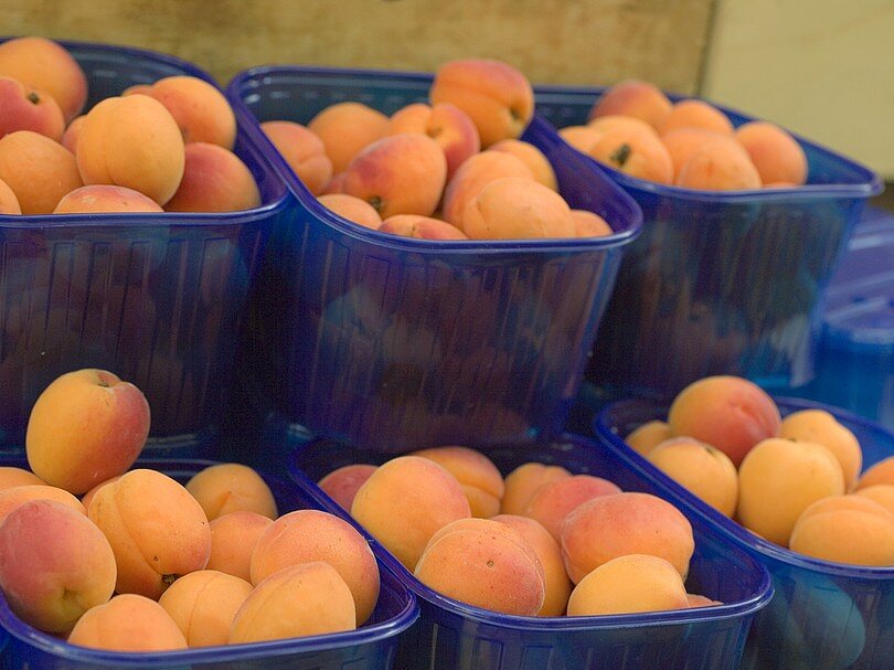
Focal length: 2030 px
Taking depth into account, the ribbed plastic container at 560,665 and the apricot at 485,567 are 47 millimetres apart.
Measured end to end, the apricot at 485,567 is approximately 48 millimetres.
